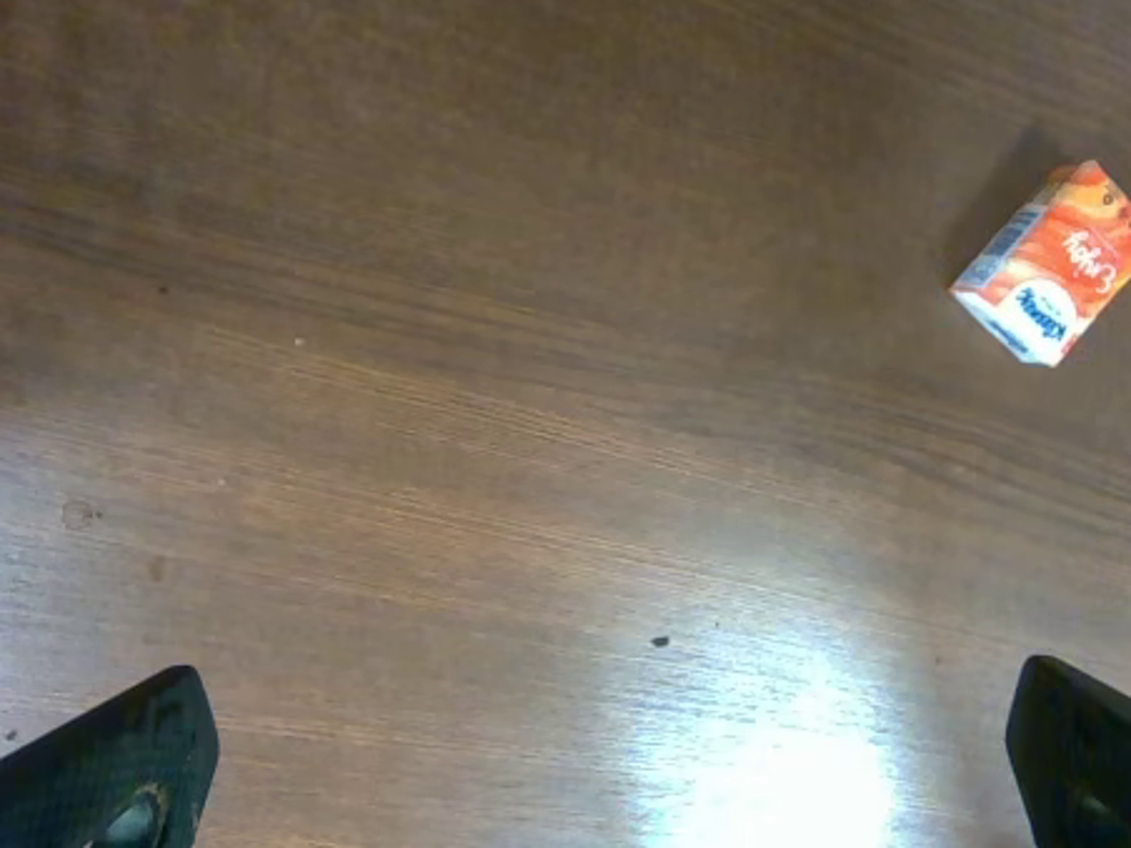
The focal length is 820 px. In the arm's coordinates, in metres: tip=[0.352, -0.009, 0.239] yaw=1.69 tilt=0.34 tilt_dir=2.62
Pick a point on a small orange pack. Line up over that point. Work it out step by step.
Small orange pack: at (1079, 241)
Going straight down, the gripper lands at: (491, 389)
Offset right in the picture ≈ 0.248 m
Offset up in the picture ≈ 0.064 m
Picture right, in the arm's axes = (cos(yaw), sin(yaw)) = (cos(1.69), sin(1.69)) = (-0.119, 0.993)
Picture up, in the arm's axes = (-sin(yaw), cos(yaw)) = (-0.993, -0.119)
Move = offset right · picture right + offset up · picture up = 0.248 · (-0.119, 0.993) + 0.064 · (-0.993, -0.119) = (-0.093, 0.239) m
Goal = tip + move = (0.352, -0.009) + (-0.093, 0.239) = (0.259, 0.230) m
Length of the move = √((-0.093)² + 0.239²) = 0.256 m
Already lined up (within 0.02 m)? 0.256 ≥ 0.02, so no
